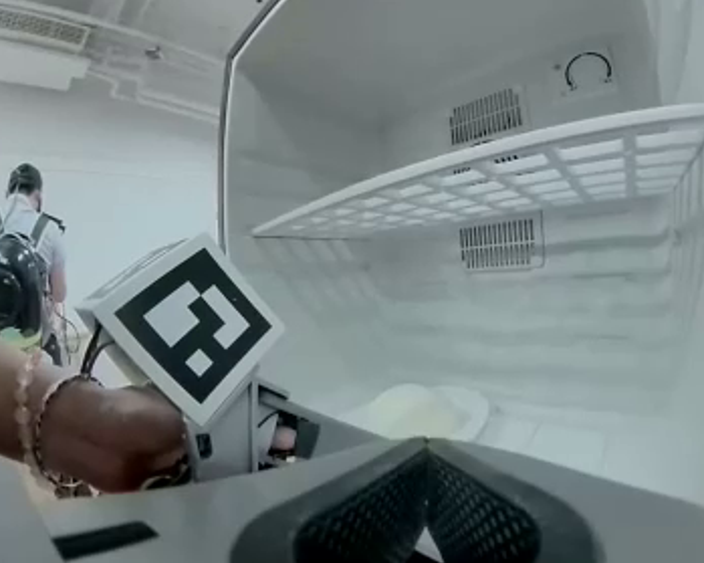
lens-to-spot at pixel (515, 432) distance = 22.6 cm
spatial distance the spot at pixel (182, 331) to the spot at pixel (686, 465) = 26.6 cm
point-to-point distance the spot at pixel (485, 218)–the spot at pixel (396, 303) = 17.2 cm
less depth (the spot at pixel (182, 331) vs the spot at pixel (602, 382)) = The spot at pixel (182, 331)
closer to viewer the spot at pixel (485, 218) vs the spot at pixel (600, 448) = The spot at pixel (600, 448)
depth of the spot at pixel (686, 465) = 8.5 cm
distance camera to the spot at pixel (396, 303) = 42.1 cm
